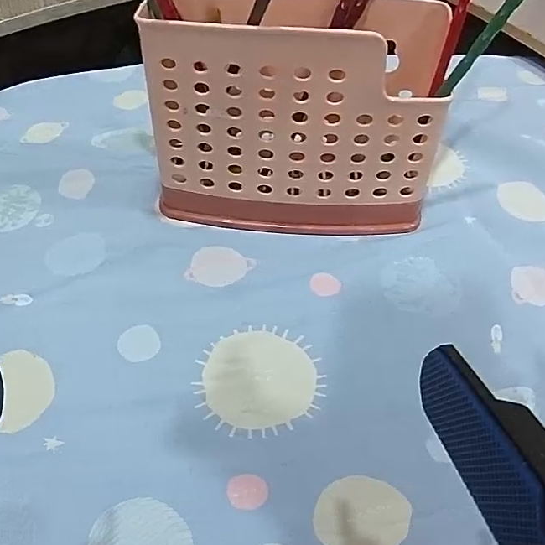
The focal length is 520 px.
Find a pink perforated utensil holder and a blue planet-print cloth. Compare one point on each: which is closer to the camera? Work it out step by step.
Pink perforated utensil holder: pixel (288, 124), depth ≈ 29.4 cm
Blue planet-print cloth: pixel (217, 529), depth ≈ 20.6 cm
Depths: 20.6 < 29.4
Answer: blue planet-print cloth
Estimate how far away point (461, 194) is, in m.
0.362
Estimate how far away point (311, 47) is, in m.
0.257
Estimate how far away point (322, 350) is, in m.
0.277
